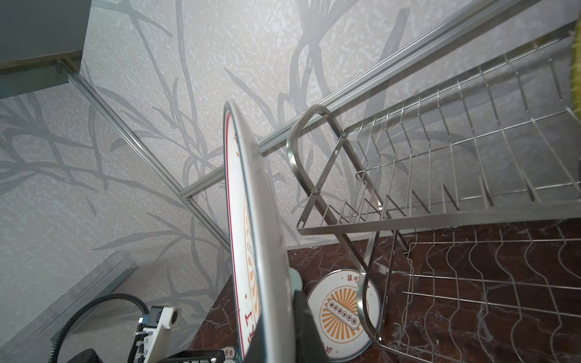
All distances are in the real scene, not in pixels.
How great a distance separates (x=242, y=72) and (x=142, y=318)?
53.7 cm

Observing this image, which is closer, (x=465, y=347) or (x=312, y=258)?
(x=465, y=347)

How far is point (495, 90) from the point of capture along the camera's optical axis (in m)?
0.358

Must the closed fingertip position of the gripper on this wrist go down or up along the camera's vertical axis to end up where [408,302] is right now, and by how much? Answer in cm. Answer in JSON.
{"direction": "down", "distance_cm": 18.1}

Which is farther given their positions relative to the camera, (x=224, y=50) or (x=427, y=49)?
(x=224, y=50)

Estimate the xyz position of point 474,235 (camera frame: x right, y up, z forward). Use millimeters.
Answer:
(415, -107, 443)

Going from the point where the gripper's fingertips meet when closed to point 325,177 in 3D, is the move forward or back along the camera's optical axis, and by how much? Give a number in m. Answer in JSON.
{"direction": "forward", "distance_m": 0.229}

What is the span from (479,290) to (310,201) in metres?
0.364

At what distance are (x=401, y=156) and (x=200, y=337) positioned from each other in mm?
854

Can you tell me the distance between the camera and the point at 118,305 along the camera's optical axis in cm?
68.4

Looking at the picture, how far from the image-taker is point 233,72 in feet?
1.740

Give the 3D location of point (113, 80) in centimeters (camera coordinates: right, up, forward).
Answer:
(-58.8, 33.6, 70.8)

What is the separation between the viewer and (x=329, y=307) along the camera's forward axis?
0.513m

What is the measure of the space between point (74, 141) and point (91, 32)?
13.43 inches

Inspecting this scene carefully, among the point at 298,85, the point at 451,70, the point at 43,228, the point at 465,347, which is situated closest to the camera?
the point at 465,347

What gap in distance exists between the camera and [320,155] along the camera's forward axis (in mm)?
573

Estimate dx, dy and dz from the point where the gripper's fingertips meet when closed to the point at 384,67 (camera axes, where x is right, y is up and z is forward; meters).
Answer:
(0.184, 0.246, 0.275)

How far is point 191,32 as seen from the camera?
0.513m

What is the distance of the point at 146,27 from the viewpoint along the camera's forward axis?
1.813ft

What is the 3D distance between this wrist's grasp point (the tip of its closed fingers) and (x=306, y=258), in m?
0.653

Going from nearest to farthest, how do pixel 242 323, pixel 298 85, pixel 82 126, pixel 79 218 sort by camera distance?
pixel 242 323, pixel 298 85, pixel 79 218, pixel 82 126

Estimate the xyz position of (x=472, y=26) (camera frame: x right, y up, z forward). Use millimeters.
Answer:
(282, 219, 304)

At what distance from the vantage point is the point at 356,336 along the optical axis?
42.7 centimetres

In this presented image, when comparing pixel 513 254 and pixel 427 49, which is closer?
pixel 427 49

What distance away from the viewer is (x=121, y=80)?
0.697 m

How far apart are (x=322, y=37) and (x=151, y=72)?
53.3cm

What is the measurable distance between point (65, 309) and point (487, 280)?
0.998 m
